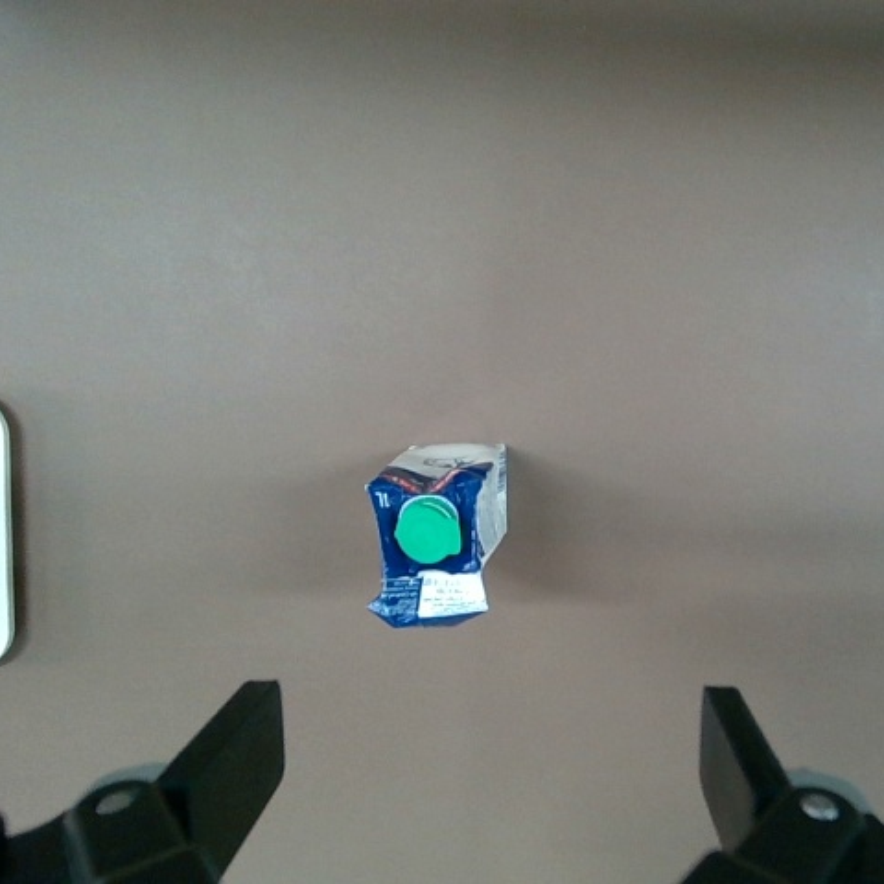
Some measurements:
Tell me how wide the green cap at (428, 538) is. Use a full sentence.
Measured across, the green cap at (428, 538) comes to 0.034 meters.

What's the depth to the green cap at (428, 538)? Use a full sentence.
In camera coordinates, the green cap at (428, 538) has a depth of 0.364 meters.

